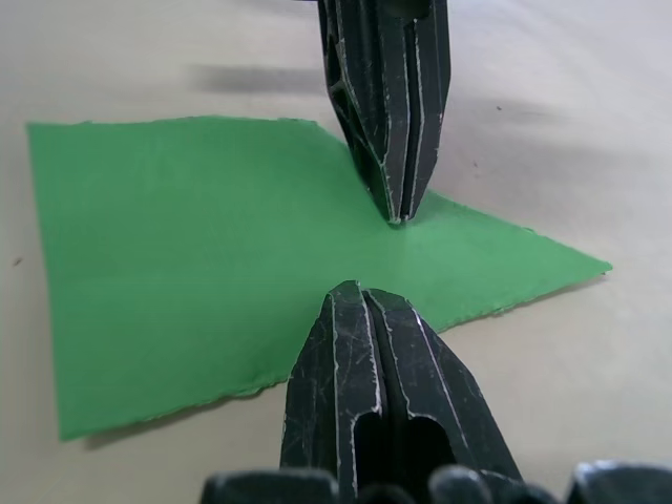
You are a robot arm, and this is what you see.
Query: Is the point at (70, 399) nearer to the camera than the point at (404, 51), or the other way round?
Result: the point at (70, 399)
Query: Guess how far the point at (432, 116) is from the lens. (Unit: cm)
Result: about 11 cm
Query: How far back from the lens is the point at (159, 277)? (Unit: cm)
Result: about 10 cm
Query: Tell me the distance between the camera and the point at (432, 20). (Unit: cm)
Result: about 11 cm
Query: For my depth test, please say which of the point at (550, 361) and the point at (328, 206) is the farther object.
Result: the point at (328, 206)
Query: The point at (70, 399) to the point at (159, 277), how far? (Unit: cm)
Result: about 3 cm
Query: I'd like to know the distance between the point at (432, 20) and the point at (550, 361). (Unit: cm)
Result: about 9 cm
